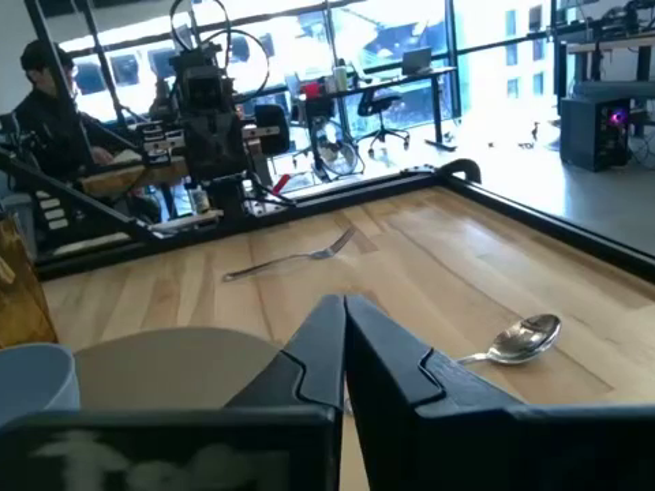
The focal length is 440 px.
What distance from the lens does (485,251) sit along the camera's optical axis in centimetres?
53.1

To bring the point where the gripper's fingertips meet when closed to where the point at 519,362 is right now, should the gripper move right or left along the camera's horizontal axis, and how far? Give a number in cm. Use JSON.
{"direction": "right", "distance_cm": 13.9}

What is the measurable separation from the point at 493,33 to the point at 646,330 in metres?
4.903

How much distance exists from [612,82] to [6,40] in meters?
4.744

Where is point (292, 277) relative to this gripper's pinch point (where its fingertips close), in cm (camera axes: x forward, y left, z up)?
(44.8, 5.0, -2.2)

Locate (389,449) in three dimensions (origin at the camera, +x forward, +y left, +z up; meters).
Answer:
(0.074, -0.010, -0.034)

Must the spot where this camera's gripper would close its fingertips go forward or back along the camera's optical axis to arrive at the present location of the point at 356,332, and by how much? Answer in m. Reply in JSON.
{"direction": "back", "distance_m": 0.021}

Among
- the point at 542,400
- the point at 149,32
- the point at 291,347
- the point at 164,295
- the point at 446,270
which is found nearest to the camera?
the point at 291,347

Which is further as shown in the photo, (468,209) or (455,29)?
(455,29)

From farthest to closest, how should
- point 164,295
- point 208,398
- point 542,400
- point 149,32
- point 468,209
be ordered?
point 149,32, point 468,209, point 164,295, point 208,398, point 542,400

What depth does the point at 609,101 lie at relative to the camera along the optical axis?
303.3 cm

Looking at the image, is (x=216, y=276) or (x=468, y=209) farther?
(x=468, y=209)

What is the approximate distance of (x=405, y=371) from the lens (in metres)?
0.070

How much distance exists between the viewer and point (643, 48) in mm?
3363

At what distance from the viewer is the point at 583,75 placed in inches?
144.88

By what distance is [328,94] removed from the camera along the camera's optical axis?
13.798ft

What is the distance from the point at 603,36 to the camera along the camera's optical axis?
3.488m

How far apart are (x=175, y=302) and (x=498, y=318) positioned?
375mm

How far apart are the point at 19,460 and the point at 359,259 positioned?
542 millimetres

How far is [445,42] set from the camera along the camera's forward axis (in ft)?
14.862

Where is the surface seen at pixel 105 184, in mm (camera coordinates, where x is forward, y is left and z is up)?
(1660, 847, 232)

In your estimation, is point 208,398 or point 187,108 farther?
point 187,108

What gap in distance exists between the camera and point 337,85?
14.029ft

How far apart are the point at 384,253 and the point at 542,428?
54.6 centimetres

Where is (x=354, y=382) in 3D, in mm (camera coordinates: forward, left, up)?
(93, -5, -28)

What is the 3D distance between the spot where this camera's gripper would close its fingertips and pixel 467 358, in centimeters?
28.1

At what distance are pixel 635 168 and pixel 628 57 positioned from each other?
41.28 inches
